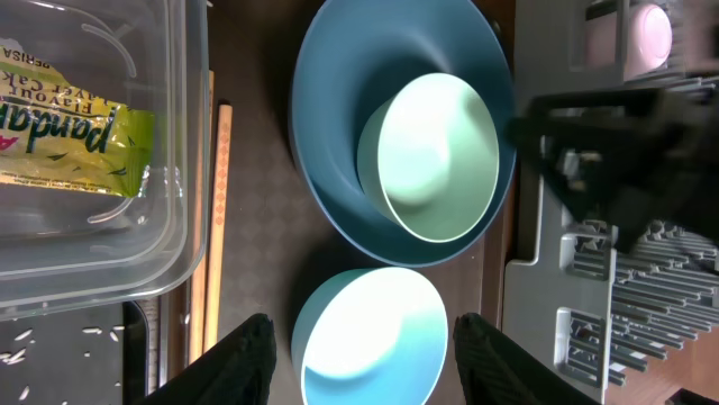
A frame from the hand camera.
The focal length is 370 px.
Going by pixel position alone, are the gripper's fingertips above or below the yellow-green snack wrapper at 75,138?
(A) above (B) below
B
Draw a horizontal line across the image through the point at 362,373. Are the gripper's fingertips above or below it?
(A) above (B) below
A
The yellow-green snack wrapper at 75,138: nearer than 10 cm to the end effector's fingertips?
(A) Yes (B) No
B
